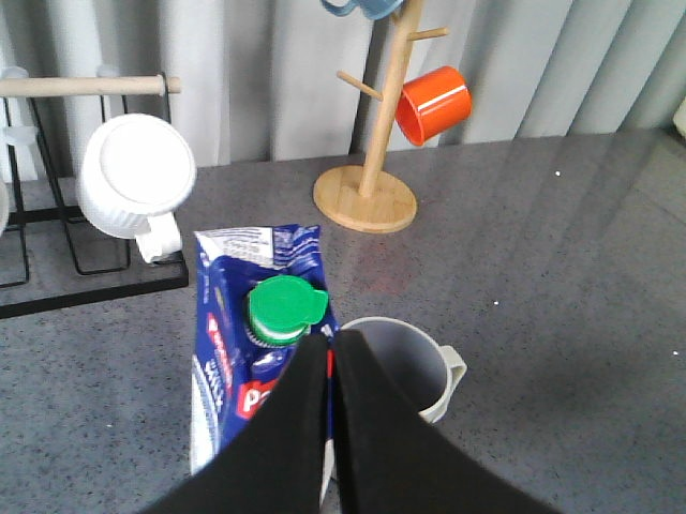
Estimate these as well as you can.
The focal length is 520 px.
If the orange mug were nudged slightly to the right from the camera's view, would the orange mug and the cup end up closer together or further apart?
further apart

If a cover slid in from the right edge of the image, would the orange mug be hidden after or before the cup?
before

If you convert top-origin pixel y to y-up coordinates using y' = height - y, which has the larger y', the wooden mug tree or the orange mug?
the orange mug

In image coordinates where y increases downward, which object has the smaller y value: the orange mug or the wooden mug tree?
the orange mug

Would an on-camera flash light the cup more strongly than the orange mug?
yes

